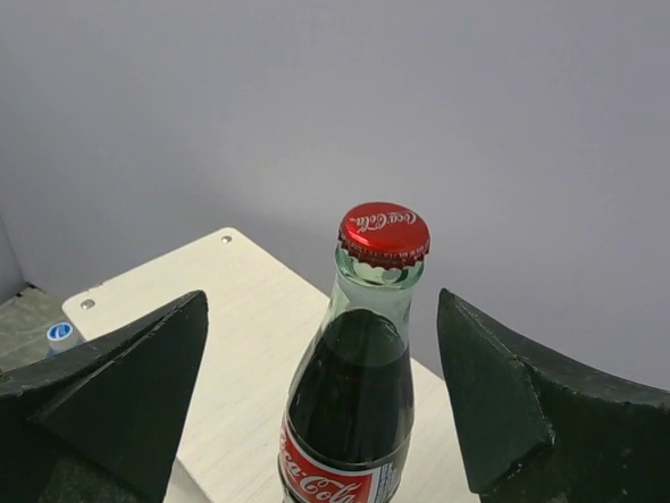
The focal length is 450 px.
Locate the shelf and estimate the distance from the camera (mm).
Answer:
[231,318], 424 mm

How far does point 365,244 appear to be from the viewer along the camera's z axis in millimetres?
129

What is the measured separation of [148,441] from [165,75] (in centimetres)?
49.5

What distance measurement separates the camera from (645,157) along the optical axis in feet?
1.079

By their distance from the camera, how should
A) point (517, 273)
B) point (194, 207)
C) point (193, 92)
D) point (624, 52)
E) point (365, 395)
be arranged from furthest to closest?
point (194, 207), point (193, 92), point (517, 273), point (624, 52), point (365, 395)

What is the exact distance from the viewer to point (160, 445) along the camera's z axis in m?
0.111

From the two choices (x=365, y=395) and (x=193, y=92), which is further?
(x=193, y=92)

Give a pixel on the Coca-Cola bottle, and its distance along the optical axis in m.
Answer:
(350, 432), 0.167 m

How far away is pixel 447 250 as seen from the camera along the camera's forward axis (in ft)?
1.475

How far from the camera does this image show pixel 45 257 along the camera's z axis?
0.852 m

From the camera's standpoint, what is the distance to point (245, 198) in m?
0.540

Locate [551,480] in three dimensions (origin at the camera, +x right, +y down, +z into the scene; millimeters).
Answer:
(34, 36, 70)

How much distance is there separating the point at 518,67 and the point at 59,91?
0.577 metres

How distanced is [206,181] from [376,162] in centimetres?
23.3

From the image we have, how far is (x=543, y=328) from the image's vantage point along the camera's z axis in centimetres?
44.5

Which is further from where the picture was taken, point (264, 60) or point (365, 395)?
point (264, 60)

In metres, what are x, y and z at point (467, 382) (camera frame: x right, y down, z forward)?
(0.033, 0.033, 0.112)

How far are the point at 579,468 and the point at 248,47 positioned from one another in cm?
46.2

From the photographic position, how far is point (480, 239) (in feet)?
1.401
